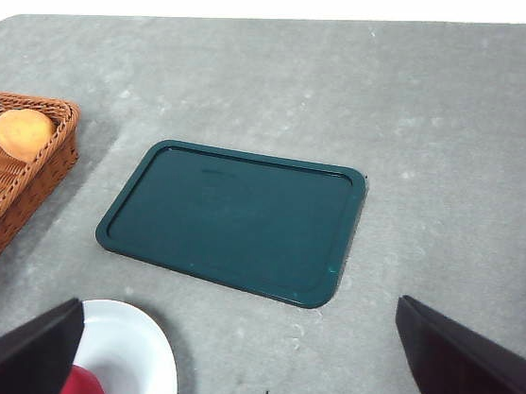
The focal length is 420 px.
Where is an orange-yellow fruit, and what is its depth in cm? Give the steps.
Position in the image: (23, 129)
Edge pixels: (7, 152), (35, 110)
Size in the image = √((35 - 7)² + (152 - 110)²) = 50 px
Real size ≈ 6.0 cm
Depth = focal length · real size / size in the image = 420 · 6.0 / 50 = 50.4 cm
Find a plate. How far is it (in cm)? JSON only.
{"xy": [124, 347], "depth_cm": 38.2}
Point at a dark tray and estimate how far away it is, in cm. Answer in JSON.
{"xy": [258, 224], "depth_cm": 43.3}
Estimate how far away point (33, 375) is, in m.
0.098
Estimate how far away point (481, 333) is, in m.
0.335
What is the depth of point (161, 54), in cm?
66.7
